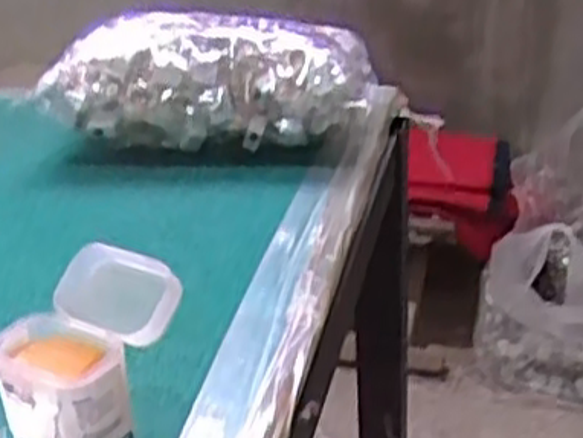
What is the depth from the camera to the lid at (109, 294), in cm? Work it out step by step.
Opposite edges: (66, 268), (173, 316)
Physical size parallel to the image plane ~ 6.0 cm
Apparent size = sqrt((173 - 66)**2 + (316 - 268)**2) = 117 px
Focal length ~ 1000 px
Depth = focal length * physical size / apparent size = 1000 * 6.0 / 117 = 51.3 cm
